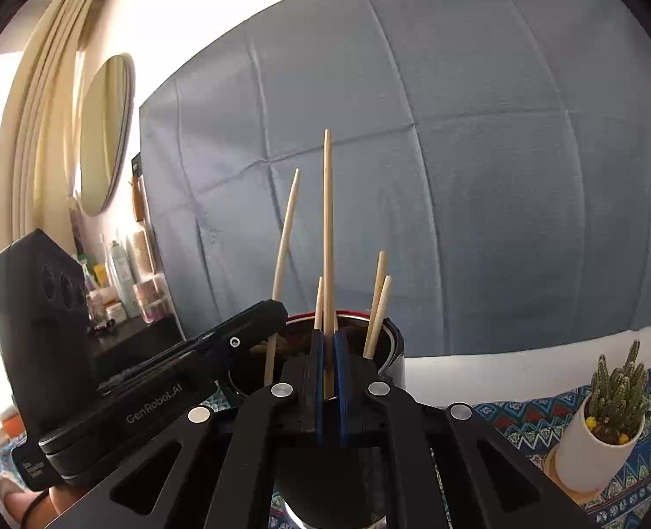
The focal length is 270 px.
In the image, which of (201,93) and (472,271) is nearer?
(472,271)

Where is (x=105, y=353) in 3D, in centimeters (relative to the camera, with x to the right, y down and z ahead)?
(-47.1, 18.8, 40.7)

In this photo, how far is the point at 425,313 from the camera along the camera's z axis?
330 millimetres

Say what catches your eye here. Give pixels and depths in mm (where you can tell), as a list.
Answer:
- patterned cloth (541, 416)
- metal cup (395, 351): 128 mm
- potted cactus (605, 411)

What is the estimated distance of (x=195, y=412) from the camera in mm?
65

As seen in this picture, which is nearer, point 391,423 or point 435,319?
point 391,423

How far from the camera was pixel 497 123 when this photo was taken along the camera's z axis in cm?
23.2

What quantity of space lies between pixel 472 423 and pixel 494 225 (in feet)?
0.893

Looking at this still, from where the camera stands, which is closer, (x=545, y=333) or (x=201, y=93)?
(x=545, y=333)

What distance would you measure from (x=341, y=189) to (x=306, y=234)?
0.261 feet

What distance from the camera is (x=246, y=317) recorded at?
0.461ft

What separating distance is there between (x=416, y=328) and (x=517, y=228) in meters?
0.186

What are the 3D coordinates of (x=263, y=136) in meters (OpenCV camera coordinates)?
(-0.091, -0.190, 0.358)

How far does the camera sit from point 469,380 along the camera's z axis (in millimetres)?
291

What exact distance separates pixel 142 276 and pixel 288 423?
67.7 cm

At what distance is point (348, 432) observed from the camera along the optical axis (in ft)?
0.215

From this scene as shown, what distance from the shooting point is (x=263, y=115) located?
1.147 feet

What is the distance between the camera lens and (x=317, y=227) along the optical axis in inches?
14.15
